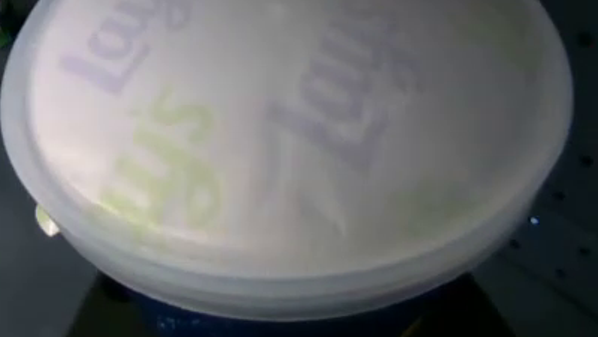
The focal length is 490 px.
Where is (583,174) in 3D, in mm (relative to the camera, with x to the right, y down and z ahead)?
(123, 3, 234)

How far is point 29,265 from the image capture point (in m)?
0.266

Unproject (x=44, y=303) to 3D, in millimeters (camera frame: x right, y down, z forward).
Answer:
(-141, 75, 252)

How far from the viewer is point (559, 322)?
26.7 centimetres

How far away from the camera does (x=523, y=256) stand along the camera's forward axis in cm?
28.0

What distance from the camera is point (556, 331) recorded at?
26.4 centimetres

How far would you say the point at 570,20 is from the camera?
20.1 centimetres

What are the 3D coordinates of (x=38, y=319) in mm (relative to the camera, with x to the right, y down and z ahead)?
(-140, 82, 246)

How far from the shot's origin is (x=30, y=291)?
0.841ft

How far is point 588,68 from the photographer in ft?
0.679

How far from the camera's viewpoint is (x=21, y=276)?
0.859ft

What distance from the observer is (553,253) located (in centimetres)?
26.7
